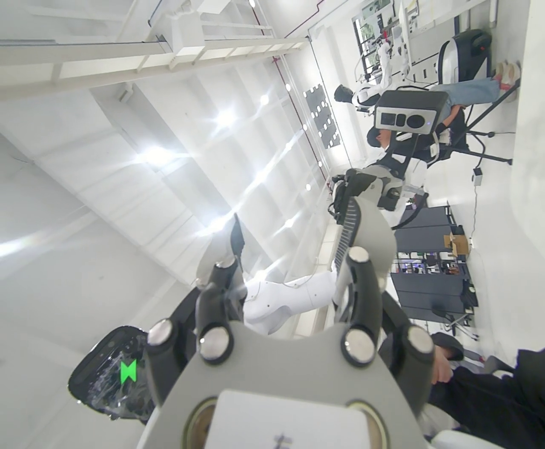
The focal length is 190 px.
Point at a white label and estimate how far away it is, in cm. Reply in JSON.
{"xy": [247, 420], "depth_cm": 4.5}
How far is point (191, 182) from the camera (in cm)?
499.1
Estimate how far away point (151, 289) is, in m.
4.176
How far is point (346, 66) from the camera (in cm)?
588.8
